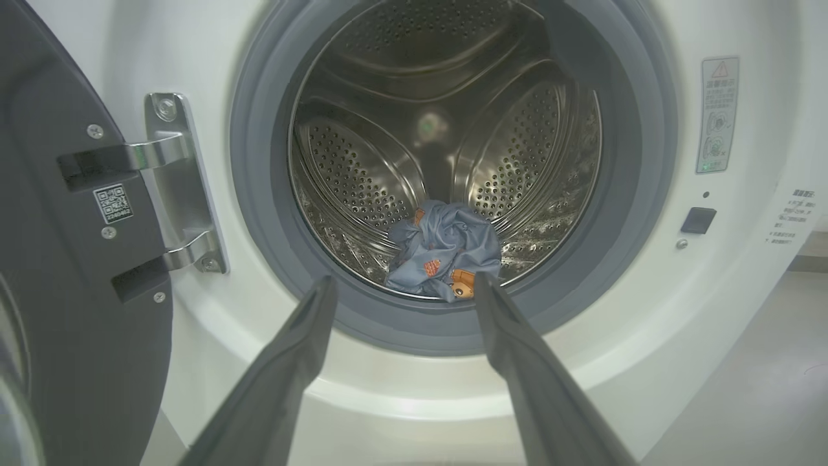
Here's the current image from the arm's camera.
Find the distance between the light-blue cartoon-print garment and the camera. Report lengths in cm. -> 38.2 centimeters
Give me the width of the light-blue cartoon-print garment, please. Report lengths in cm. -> 13.1 centimeters
